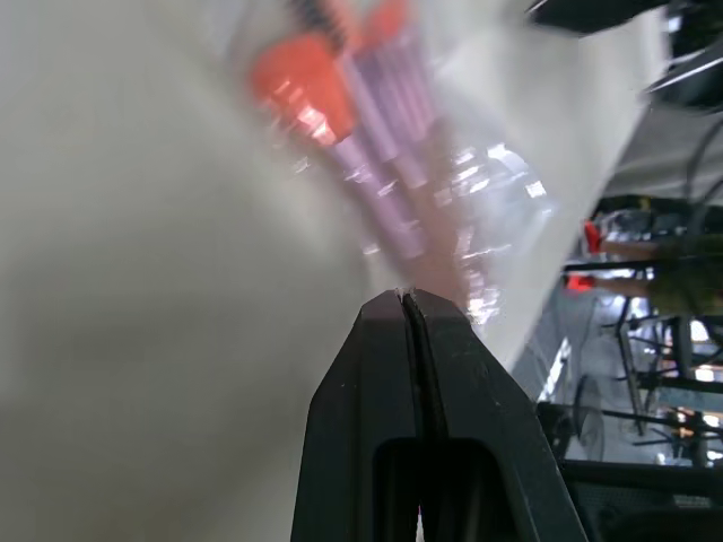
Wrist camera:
How much distance separates the camera from point (595, 173) in inches? Answer: About 11.3 inches
Say the depth of point (67, 335). Report lengths in inches. Answer: About 2.9 inches
From the camera, how far is point (621, 147) in inches? Answer: About 13.4 inches
If you measured from the camera, would point (404, 61) or point (207, 149) be closer? Answer: Point (207, 149)
Has point (197, 104) got more than 8 inches of space between it and the camera? Answer: No
Depth of point (73, 224) from the viewer in inches? Answer: About 3.0 inches
